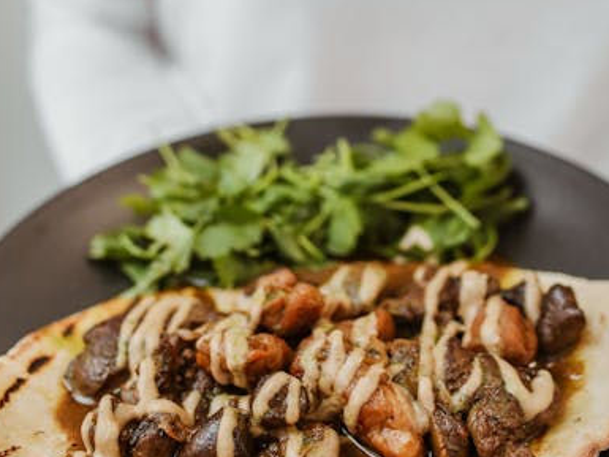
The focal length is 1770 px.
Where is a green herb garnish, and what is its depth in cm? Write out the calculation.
Position in the image: (317, 204)
Edges: (92, 239), (510, 176)
Apparent size = sqrt((510 - 92)^2 + (239 - 176)^2) = 423 px
Actual size ≈ 18.1 cm
Depth = focal length * actual size / apparent size = 1770 * 18.1 / 423 = 75.7 cm
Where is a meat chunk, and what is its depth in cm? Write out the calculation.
Position in the image: (241, 356)
Edges: (196, 356), (291, 356)
Apparent size = 291 - 196 = 95 px
Actual size ≈ 3.5 cm
Depth = focal length * actual size / apparent size = 1770 * 3.5 / 95 = 65.2 cm
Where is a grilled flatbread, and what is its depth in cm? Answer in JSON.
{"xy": [310, 415], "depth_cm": 64.3}
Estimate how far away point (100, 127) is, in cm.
87.2
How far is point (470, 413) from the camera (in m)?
0.636
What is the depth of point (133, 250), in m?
0.727
